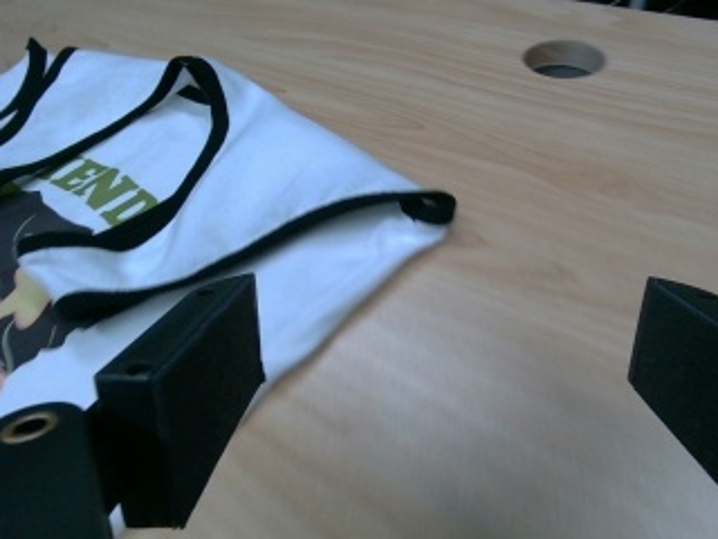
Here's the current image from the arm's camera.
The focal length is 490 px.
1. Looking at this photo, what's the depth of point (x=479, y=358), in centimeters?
16.7 centimeters
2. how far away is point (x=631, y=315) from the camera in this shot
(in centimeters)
16.8 centimeters
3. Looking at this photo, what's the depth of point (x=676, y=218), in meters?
0.193 meters
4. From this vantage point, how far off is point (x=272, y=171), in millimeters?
231 millimeters
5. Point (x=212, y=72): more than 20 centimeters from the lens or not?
Yes
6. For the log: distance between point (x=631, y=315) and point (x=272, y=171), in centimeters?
16.4 centimeters
